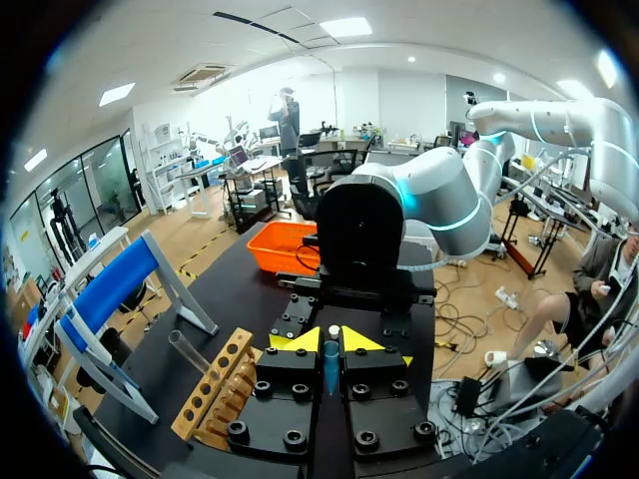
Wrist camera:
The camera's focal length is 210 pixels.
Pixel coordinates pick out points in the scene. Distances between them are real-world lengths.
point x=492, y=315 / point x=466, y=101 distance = 192 centimetres
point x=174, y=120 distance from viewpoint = 306 centimetres
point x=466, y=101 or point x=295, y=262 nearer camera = point x=295, y=262
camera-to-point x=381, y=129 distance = 422 centimetres
